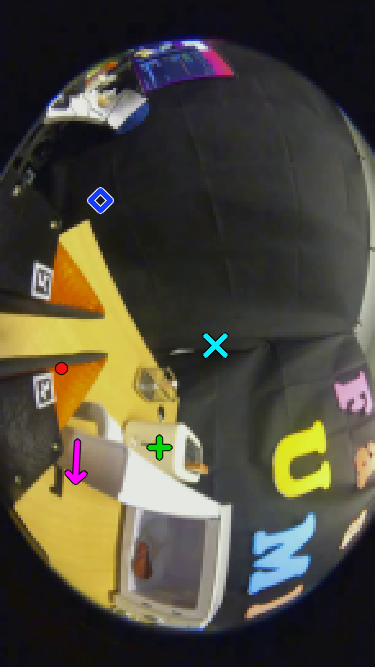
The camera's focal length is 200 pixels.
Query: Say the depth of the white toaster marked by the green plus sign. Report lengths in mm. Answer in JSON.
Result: {"answer_mm": 346}
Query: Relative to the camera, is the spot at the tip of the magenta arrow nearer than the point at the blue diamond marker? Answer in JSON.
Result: {"answer": true}
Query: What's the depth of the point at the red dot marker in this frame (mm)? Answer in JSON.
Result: {"answer_mm": 81}
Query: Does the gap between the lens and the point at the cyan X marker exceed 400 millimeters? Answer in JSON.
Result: {"answer": true}
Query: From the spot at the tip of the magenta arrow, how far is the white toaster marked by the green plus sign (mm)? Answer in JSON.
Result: {"answer_mm": 204}
